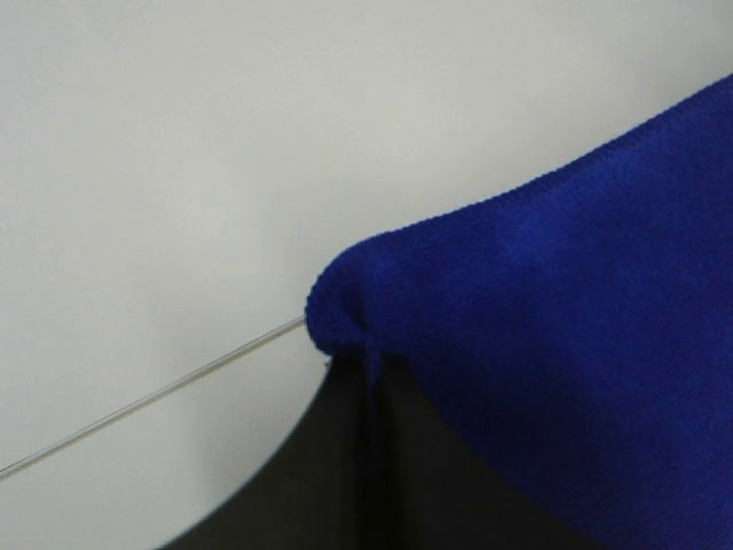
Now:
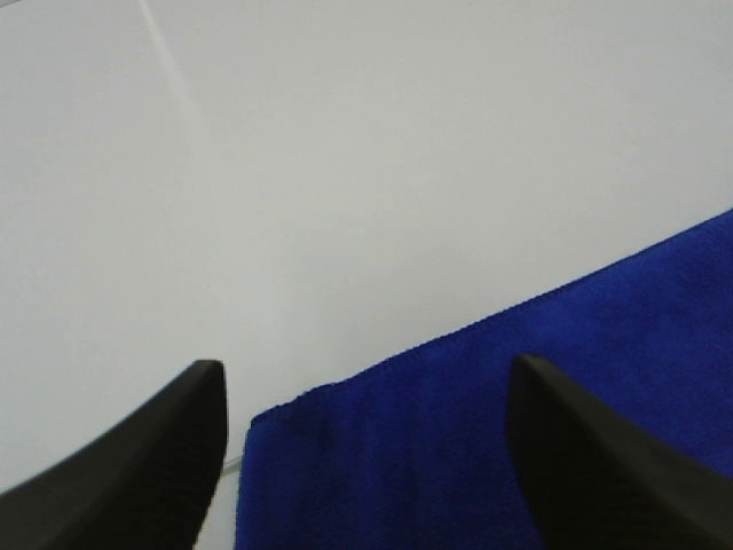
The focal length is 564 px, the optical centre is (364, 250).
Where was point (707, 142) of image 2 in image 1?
[551, 103]
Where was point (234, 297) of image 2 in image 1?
[171, 247]
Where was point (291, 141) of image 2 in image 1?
[206, 93]
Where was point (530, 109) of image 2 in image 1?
[417, 66]
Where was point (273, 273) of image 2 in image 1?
[202, 224]
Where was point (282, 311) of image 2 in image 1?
[214, 258]
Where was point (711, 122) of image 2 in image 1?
[557, 83]
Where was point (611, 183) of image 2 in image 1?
[476, 140]
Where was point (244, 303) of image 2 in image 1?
[180, 252]
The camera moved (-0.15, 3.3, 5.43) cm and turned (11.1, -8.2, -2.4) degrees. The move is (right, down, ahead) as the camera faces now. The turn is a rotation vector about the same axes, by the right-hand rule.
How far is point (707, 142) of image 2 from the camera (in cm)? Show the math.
Same point in image 1: (551, 103)
Lens distortion: small
Without the rotation = (551, 103) rotated by (-11.1, 8.2, 2.4) degrees = (642, 220)
Disparity in y = 220 − 142 = 78 px
Pixels from centre = 220 − 250 = -30 px
Depth = (focal length × move down − pixels from centre × move ahead) ÷ disparity = (564 × 3.3 − (-30) × 5.43) ÷ 78 = (1861.2 − (-162.9)) ÷ 78 = 2024.1 ÷ 78 = 25.9 cm
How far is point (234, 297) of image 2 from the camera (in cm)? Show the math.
Same point in image 1: (171, 247)
Lens distortion: small
Without the rotation = (171, 247) rotated by (-11.1, 8.2, 2.4) degrees = (253, 349)
Disparity in y = 349 − 297 = 52 px
Pixels from centre = 349 − 250 = 99 px
Depth = (focal length × move down − pixels from centre × move ahead) ÷ disparity = (564 × 3.3 − 99 × 5.43) ÷ 52 = (1861.2 − 537.57) ÷ 52 = 1323.63 ÷ 52 = 25.5 cm
